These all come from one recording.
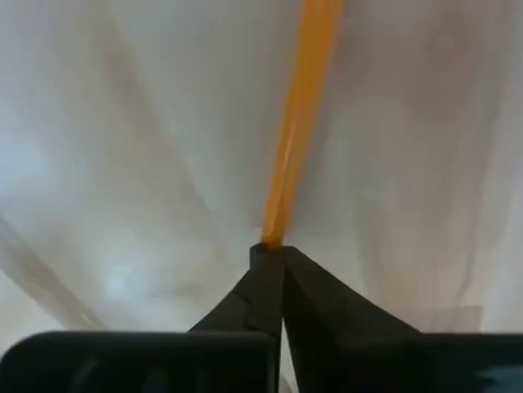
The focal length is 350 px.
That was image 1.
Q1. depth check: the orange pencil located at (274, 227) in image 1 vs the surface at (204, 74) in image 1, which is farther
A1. It would be the orange pencil located at (274, 227) in image 1.

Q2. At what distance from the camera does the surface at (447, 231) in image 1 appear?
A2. Maybe 11.1 cm.

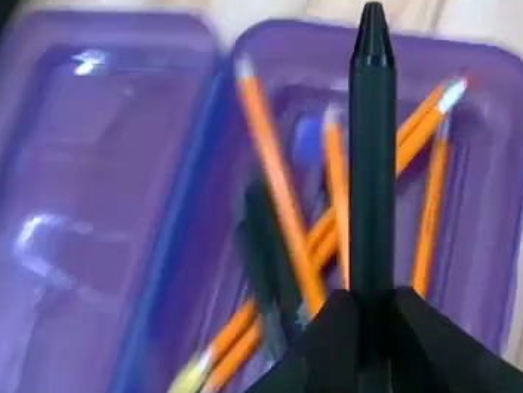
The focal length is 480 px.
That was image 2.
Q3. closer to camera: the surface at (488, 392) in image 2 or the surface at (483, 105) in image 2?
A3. Should be the surface at (488, 392) in image 2.

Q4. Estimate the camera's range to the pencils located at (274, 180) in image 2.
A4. It's 20.9 cm away.

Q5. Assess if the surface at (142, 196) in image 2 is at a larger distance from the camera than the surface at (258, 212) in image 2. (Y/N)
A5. Y

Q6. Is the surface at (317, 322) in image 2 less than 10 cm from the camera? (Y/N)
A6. Y

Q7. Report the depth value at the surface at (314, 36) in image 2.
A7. Maybe 22.5 cm.

